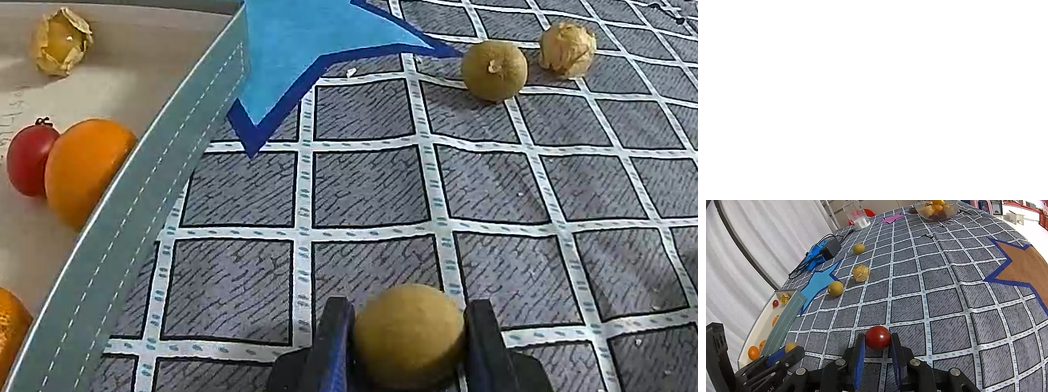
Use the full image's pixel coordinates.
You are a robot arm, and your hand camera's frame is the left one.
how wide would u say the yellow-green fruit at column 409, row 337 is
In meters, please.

0.025 m

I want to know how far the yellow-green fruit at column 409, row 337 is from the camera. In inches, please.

4.1 in

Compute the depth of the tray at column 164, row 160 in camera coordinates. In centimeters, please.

13.4 cm

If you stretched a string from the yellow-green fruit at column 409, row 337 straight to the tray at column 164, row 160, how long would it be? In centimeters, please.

8.9 cm

